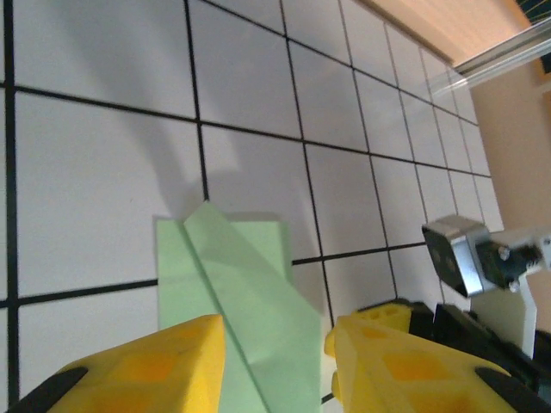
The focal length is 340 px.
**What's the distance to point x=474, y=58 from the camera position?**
About 65.7 cm.

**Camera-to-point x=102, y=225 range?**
About 17.3 cm.

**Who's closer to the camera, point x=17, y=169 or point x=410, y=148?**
Point x=17, y=169.

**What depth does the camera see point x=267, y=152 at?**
About 26.0 cm.

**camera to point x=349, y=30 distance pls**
About 38.7 cm.

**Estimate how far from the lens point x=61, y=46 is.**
About 17.9 cm.

